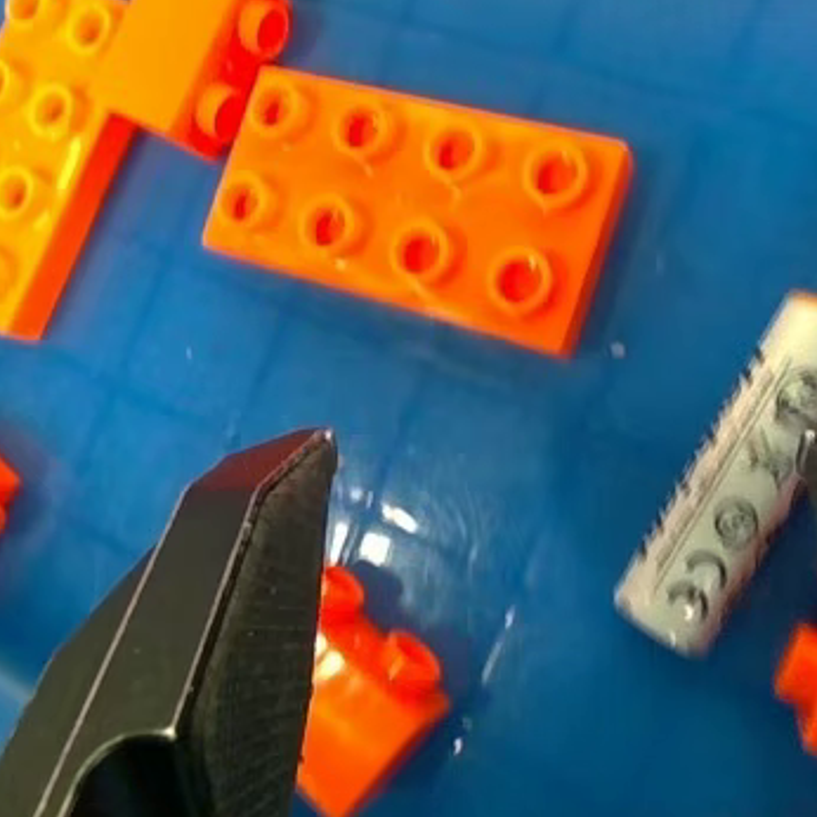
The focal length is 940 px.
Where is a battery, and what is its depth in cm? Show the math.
Location: (695, 565)
Edges: (705, 445), (792, 496)
Size in pixels = sqrt((792 - 705)^2 + (496 - 445)^2) = 101 px
True size ≈ 1.2 cm
Depth = focal length * true size / size in pixels = 940 * 1.2 / 101 = 11.2 cm
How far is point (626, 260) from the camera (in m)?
0.137
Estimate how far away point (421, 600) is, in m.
0.140
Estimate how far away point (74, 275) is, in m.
0.173
